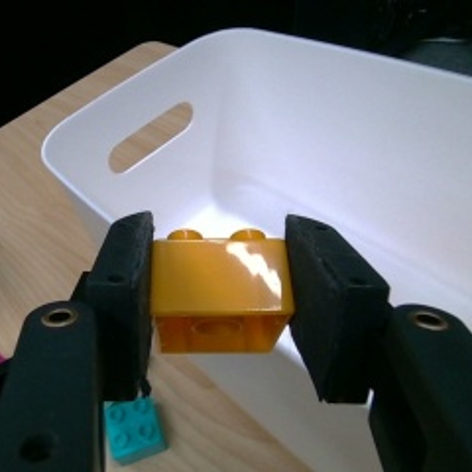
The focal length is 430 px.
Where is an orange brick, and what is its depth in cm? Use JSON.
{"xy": [221, 295], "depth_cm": 9.6}
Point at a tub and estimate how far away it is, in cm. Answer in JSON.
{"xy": [398, 138], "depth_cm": 26.5}
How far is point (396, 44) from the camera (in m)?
1.563
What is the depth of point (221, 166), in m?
0.384
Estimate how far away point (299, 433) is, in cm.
20.2
